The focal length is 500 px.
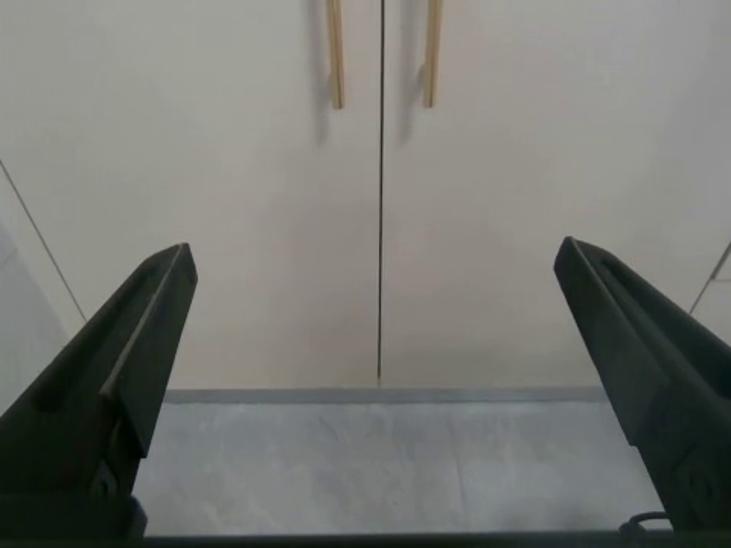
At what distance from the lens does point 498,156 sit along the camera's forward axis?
1.633 feet

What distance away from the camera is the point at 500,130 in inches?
18.89

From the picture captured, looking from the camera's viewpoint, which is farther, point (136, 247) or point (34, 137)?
point (136, 247)

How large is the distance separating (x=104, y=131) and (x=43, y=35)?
3.62 inches

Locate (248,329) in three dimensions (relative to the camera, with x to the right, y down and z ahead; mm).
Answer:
(-158, 75, 658)

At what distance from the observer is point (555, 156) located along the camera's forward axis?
0.500 meters

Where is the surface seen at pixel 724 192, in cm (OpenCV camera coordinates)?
(37.5, -8.5, 53.2)

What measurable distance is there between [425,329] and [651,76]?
371mm

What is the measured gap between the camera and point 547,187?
1.716ft

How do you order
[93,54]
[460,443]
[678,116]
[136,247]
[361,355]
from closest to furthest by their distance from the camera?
[93,54]
[678,116]
[136,247]
[361,355]
[460,443]

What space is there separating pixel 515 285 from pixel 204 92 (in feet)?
1.347

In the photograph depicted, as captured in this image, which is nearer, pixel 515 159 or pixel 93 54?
pixel 93 54

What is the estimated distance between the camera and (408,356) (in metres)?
0.698

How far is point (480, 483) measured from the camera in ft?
2.458

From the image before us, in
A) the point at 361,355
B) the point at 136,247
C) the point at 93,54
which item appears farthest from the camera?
the point at 361,355

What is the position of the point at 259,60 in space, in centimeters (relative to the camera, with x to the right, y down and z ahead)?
(-9.4, -18.8, 43.1)

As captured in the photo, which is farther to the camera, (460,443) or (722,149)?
(460,443)

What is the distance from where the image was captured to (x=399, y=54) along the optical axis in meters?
0.431

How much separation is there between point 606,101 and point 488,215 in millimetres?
153

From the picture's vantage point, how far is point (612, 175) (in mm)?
516

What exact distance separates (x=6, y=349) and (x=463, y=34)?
0.591m

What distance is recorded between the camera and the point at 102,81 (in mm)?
439

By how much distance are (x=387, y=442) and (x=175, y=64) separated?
62.2cm
